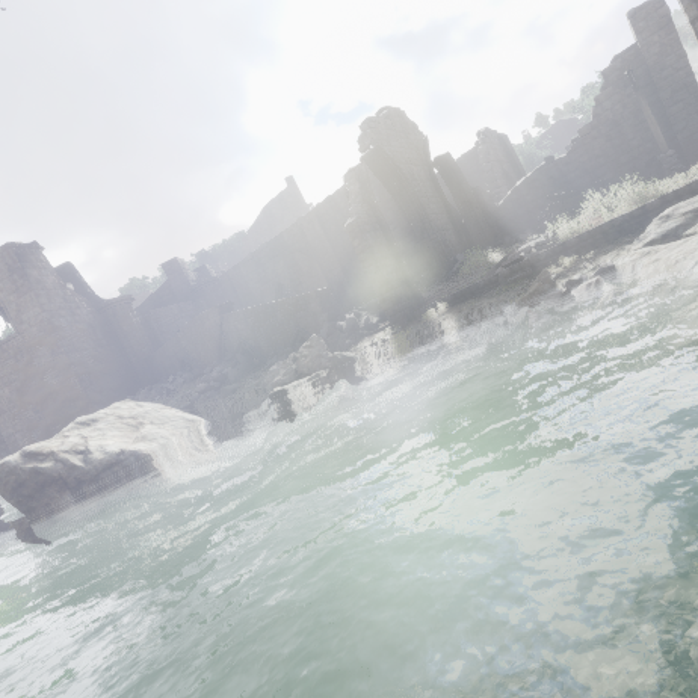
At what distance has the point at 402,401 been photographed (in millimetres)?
11145

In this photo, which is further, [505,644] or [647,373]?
[647,373]

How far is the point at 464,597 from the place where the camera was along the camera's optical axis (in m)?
4.60

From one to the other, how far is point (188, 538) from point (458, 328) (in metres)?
7.93

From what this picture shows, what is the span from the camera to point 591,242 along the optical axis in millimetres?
11475

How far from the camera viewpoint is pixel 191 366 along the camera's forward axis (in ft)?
89.3

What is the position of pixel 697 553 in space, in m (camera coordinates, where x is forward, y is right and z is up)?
(3.56, 2.70, -1.58)

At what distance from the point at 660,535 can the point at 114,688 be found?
6.70 metres

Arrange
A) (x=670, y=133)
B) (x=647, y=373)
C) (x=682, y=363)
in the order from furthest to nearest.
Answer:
(x=670, y=133) > (x=647, y=373) > (x=682, y=363)

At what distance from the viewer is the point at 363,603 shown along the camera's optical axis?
5.47m

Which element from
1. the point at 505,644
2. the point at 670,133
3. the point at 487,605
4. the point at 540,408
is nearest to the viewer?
the point at 505,644

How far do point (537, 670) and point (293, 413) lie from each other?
10.9m

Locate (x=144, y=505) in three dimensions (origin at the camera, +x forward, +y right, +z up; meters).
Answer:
(12.35, -4.85, -3.73)

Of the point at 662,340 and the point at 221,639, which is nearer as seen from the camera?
the point at 662,340

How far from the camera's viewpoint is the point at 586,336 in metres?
8.19

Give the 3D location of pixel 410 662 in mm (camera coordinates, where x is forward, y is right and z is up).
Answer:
(4246, 551, -2686)

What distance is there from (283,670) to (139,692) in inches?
87.6

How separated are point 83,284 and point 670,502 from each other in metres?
35.4

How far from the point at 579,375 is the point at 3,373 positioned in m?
30.6

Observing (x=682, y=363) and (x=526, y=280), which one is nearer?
(x=682, y=363)

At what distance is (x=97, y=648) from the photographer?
8045mm

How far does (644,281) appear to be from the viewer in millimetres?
7753

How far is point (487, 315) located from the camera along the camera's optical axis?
39.8 ft
